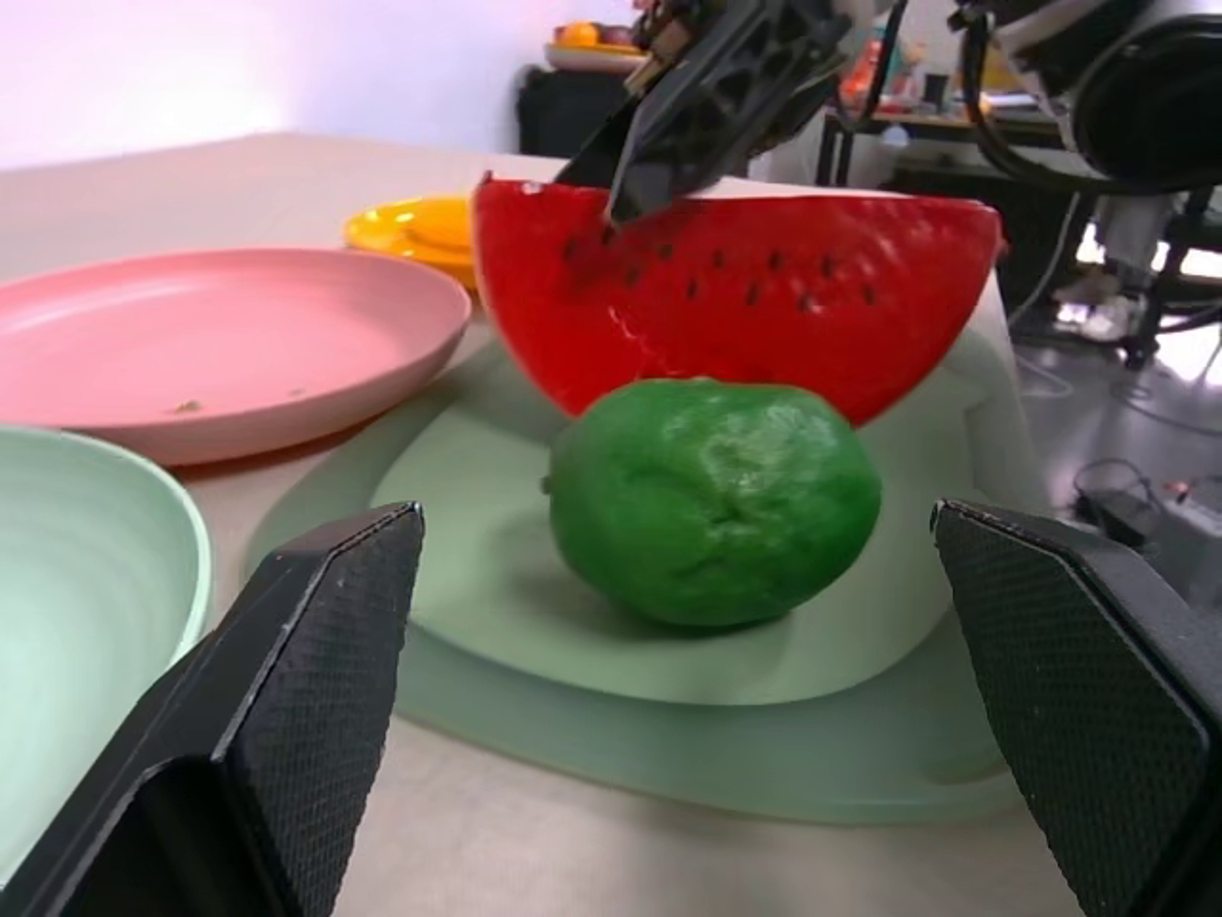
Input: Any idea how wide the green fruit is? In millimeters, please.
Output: 70 millimetres
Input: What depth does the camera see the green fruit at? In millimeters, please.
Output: 142 millimetres
